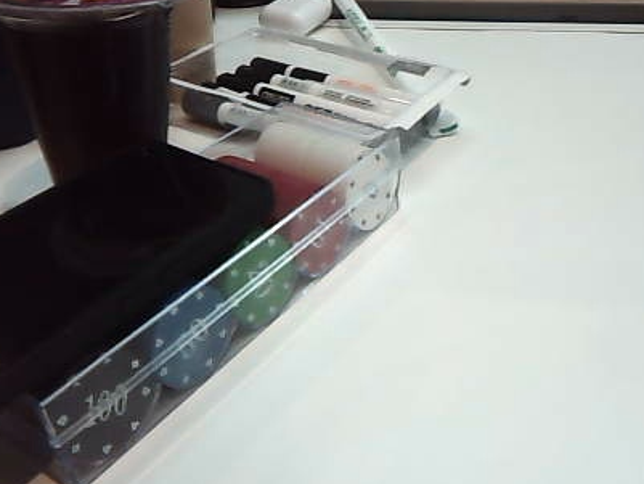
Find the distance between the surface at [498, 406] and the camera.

25.6 centimeters from the camera.

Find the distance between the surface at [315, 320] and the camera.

29.8 centimeters from the camera.

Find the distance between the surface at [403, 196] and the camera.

37.3 centimeters from the camera.

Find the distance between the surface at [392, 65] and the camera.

43.8 centimeters from the camera.

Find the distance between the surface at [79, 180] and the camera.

29.2 centimeters from the camera.

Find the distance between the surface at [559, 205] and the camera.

35.7 centimeters from the camera.

